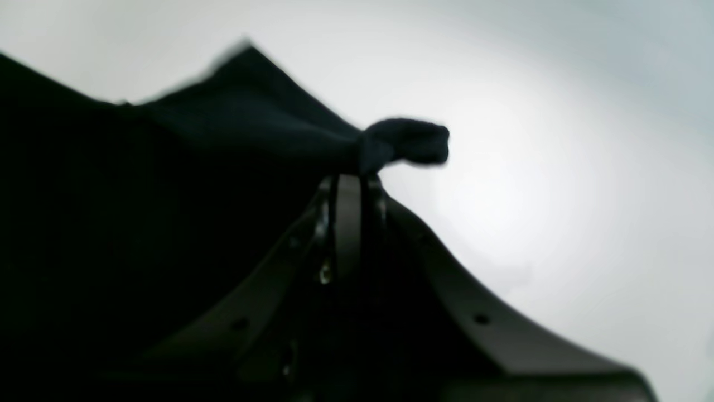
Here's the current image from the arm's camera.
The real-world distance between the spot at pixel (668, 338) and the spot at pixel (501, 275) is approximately 13 centimeters.
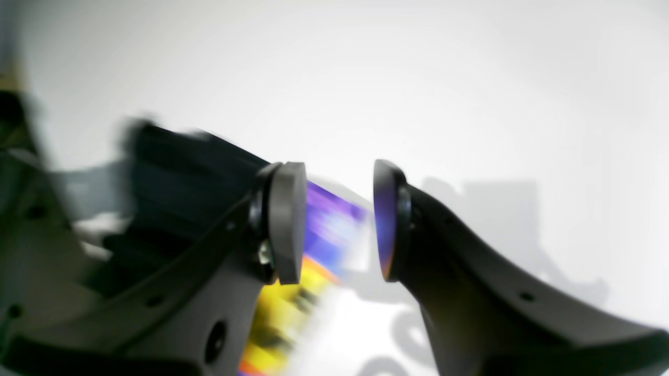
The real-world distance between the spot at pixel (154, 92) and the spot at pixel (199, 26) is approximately 8 centimeters.
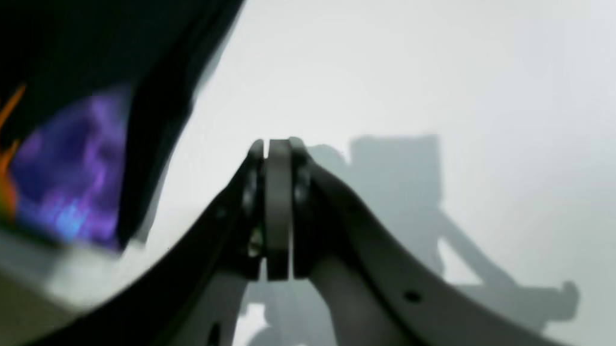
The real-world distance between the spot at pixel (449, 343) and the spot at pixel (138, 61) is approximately 20 centimeters.
